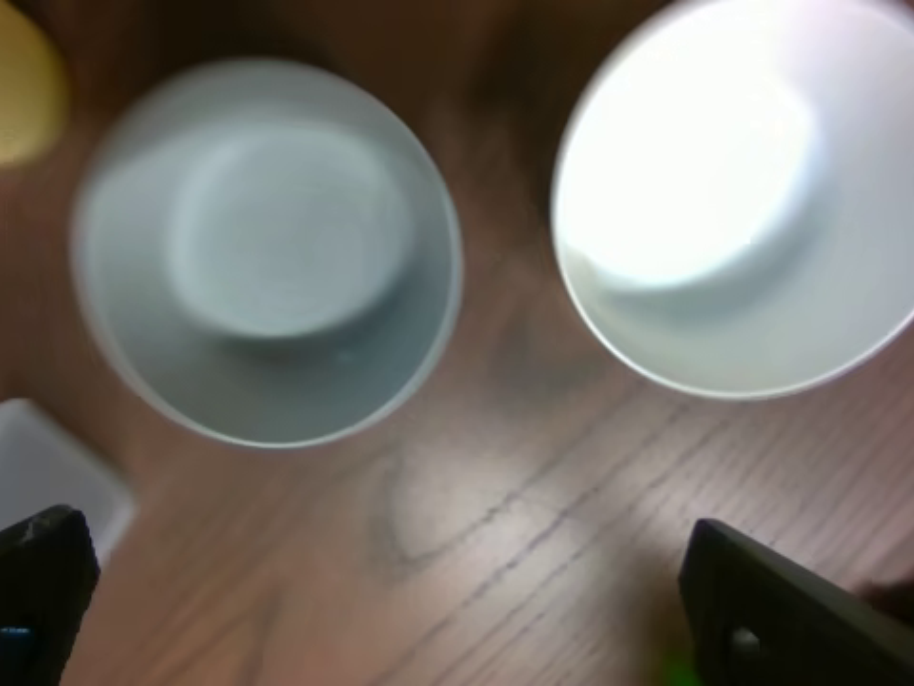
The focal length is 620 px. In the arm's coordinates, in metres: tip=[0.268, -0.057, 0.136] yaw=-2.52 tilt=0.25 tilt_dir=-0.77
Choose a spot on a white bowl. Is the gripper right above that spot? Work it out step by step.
White bowl: at (267, 237)
Going straight down, the gripper lands at: (399, 361)
Gap right in the picture ≈ -0.050 m
Gap up in the picture ≈ 0.047 m
Picture right, in the arm's axes = (cos(yaw), sin(yaw)) = (cos(-2.52), sin(-2.52)) = (-0.813, -0.582)
Picture up, in the arm's axes = (-sin(yaw), cos(yaw)) = (0.582, -0.813)
Move = gap right × picture right + gap up × picture up = -0.050 × (-0.813, -0.582) + 0.047 × (0.582, -0.813) = (0.068, -0.009) m
Goal = tip + move = (0.268, -0.057) + (0.068, -0.009) = (0.336, -0.066) m
Length of the move = √(0.068² + (-0.009)²) = 0.069 m
Lined up (within 0.02 m)? 0.069 ≥ 0.02, so no
